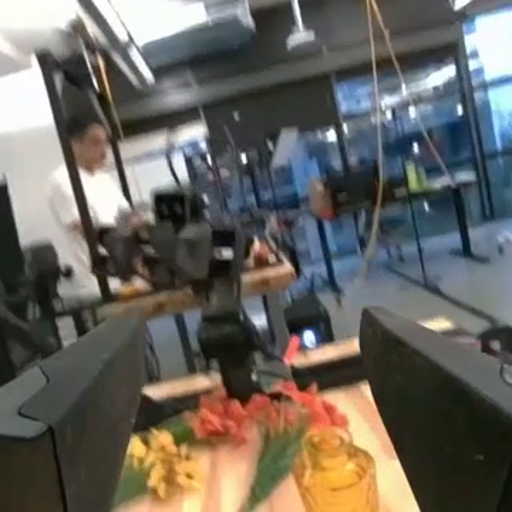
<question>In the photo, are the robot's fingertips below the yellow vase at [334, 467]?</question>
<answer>No</answer>
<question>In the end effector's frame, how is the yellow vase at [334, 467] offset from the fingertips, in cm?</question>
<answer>Right by 8.3 centimeters; down by 24.4 centimeters; forward by 19.6 centimeters</answer>
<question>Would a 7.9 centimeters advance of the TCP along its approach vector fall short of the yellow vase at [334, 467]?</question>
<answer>Yes</answer>
